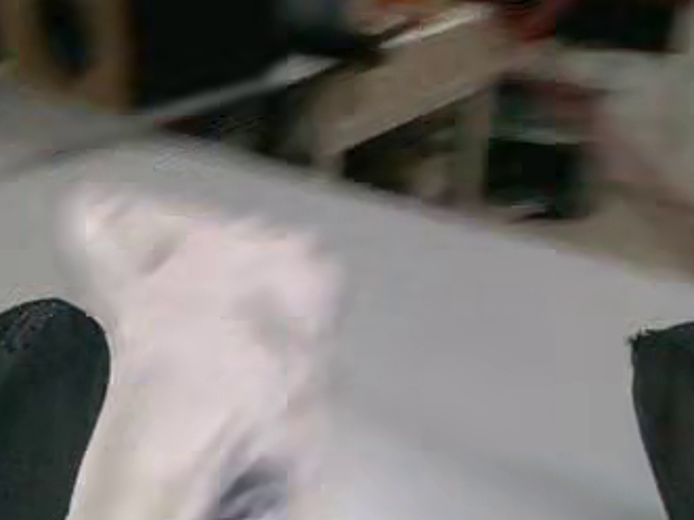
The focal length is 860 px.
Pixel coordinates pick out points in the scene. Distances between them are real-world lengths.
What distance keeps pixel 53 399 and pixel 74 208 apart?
23.75 inches

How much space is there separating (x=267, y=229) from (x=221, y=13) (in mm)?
382

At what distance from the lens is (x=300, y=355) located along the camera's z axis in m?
0.47

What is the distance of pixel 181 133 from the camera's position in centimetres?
89.7

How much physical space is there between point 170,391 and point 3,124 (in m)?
0.53

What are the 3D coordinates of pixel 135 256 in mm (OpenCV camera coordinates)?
(-143, -2, 566)

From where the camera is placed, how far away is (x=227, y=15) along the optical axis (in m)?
0.93

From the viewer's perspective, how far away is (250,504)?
1.134 feet

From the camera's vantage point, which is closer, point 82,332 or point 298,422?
point 82,332

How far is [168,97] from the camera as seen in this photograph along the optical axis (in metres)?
0.90

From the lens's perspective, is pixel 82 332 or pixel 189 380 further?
pixel 189 380

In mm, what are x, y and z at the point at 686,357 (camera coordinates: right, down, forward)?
(34, 10, 88)

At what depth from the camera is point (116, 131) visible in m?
0.83

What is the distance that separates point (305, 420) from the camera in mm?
423

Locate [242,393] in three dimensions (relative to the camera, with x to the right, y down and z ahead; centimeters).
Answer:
(-5.1, 6.4, 40.5)

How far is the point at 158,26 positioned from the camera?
861mm

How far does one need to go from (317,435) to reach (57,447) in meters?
0.35

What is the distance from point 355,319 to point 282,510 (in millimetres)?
200

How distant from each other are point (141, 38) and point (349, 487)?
598 mm

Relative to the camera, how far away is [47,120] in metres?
0.84
